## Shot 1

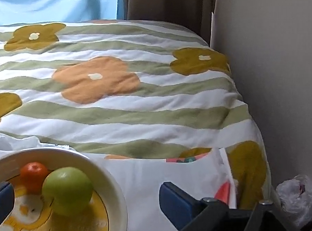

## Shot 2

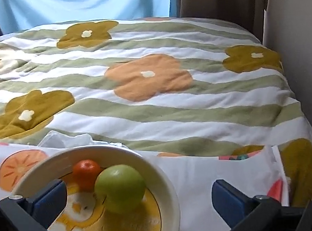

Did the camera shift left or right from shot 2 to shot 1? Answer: Right.
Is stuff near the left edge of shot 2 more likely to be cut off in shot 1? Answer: Yes.
